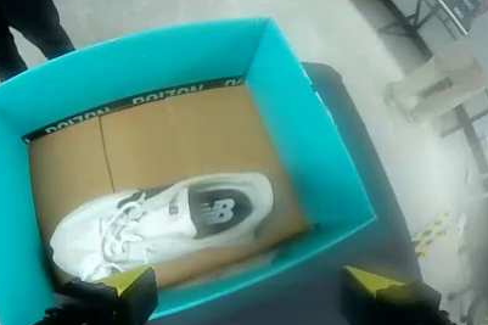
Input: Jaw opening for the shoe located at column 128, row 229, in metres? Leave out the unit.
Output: 0.07
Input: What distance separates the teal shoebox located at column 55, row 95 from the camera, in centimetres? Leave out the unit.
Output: 25
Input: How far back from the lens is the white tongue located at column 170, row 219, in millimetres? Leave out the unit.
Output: 241
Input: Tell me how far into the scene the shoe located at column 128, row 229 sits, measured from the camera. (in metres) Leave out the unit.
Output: 0.25
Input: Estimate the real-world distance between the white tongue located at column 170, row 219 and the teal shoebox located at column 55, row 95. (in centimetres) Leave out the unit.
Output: 24
